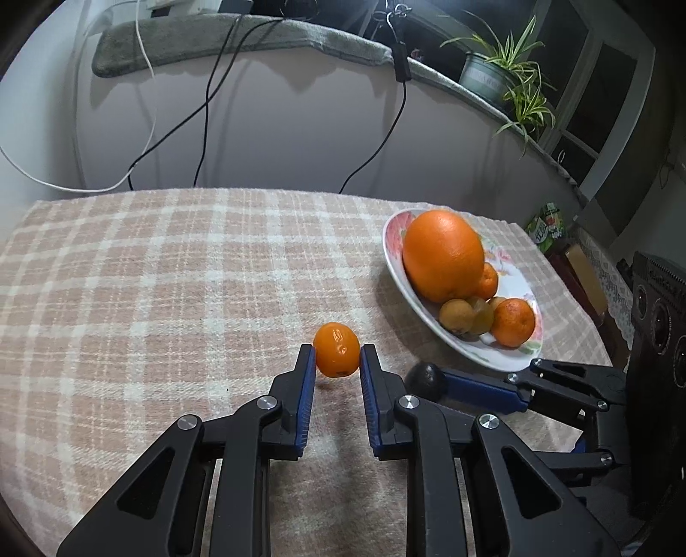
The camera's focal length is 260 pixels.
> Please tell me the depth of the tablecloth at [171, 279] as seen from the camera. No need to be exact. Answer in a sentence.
Measured from the camera, the tablecloth at [171, 279] is 15 centimetres away.
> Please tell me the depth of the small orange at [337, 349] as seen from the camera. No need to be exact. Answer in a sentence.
Measured from the camera, the small orange at [337, 349] is 12 centimetres away.
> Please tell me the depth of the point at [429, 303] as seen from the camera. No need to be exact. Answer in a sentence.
Measured from the camera, the point at [429, 303] is 20 centimetres away.
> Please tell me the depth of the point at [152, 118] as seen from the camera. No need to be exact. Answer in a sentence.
Measured from the camera, the point at [152, 118] is 25 centimetres away.
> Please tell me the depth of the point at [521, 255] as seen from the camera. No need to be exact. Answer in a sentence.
Measured from the camera, the point at [521, 255] is 37 centimetres away.
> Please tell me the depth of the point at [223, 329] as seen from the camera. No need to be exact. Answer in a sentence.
Measured from the camera, the point at [223, 329] is 14 centimetres away.
